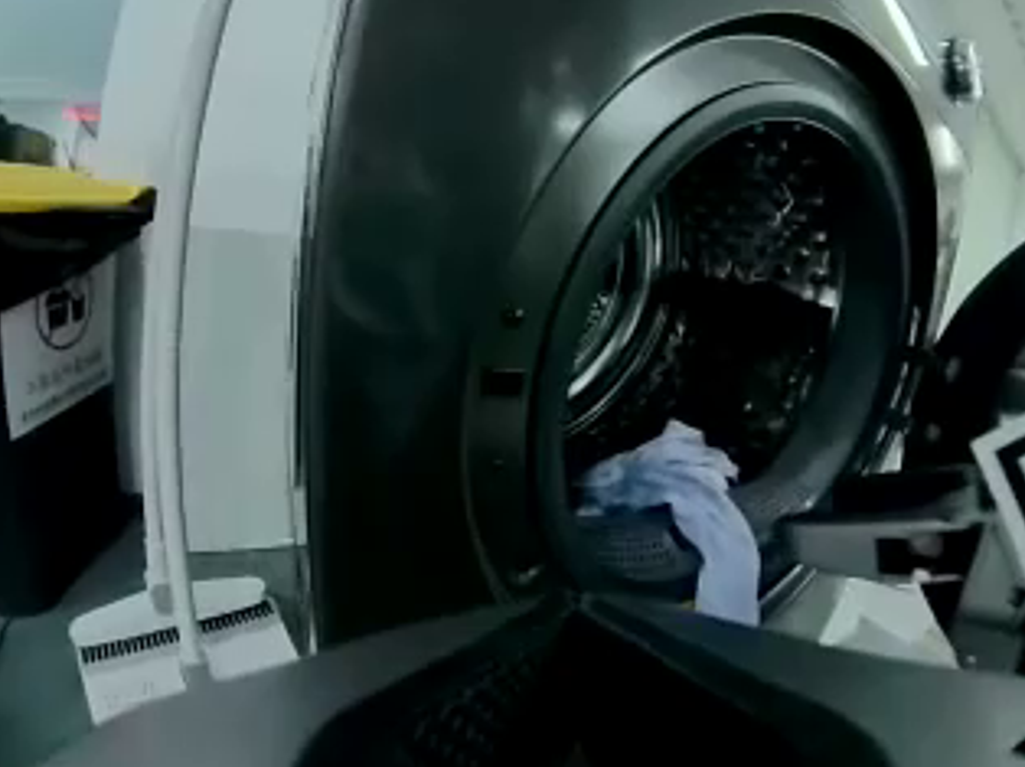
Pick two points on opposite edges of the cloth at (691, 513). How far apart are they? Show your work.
Physical span ≈ 16.0 cm
Edges: (618, 454), (760, 569)
Apparent span = sqrt((760 - 618)^2 + (569 - 454)^2) = 183 px
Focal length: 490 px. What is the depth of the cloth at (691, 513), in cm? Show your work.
Distance = focal length * physical span / apparent span = 490 * 16.0 / 183 = 42.8 cm
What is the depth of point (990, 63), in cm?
255.8
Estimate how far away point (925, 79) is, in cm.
31.1
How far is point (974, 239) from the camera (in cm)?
332.9
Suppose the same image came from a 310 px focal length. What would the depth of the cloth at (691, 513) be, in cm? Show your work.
Distance = focal length * physical span / apparent span = 310 * 16.0 / 183 = 27.1 cm
